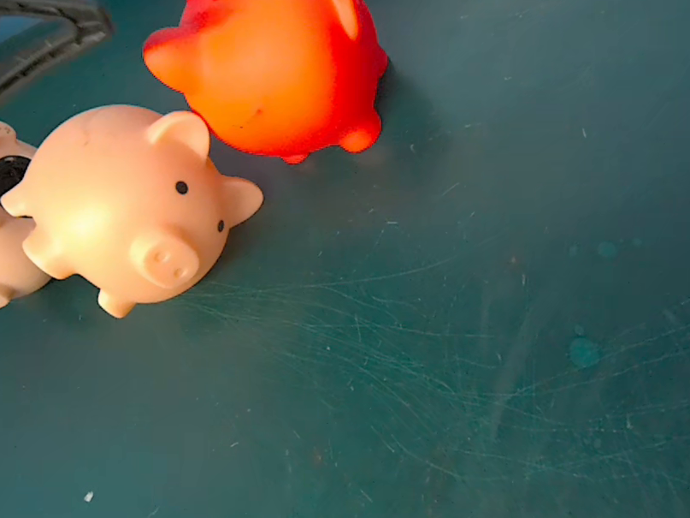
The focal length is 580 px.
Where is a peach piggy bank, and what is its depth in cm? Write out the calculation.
Location: (128, 197)
Edge pixels: (72, 274), (197, 116)
Size in pixels = √((197 - 72)² + (274 - 116)²) = 201 px
Physical size ≈ 10.9 cm
Depth = focal length × physical size / size in pixels = 580 × 10.9 / 201 = 31.5 cm
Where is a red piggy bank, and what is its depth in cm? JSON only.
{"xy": [276, 62], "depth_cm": 30.5}
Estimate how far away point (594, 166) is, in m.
0.29
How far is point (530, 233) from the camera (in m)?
0.29
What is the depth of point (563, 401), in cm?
25.2
